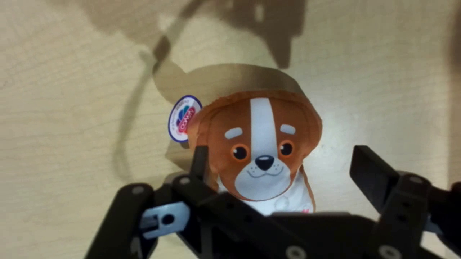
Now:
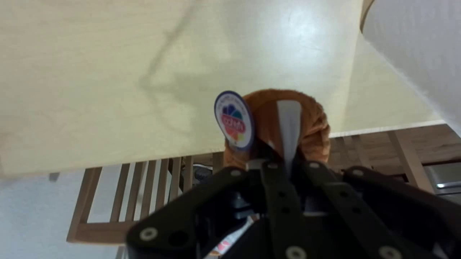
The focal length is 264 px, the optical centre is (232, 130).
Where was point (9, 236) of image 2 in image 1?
out of view
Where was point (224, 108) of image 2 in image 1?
moved
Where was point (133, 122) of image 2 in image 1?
out of view
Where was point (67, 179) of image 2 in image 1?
out of view
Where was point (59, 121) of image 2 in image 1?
out of view
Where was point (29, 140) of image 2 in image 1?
out of view
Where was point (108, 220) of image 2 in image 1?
out of view
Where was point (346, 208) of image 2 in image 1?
on the gripper
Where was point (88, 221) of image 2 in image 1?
out of view
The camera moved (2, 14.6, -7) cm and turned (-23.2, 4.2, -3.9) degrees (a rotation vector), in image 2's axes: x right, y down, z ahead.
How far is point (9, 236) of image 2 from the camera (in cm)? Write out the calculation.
In image 1: out of view, so can't triangulate
Estimated depth ≈ 73.3 cm
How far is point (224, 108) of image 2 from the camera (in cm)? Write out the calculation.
In image 1: it moved, so can't triangulate
Estimated depth ≈ 15.4 cm
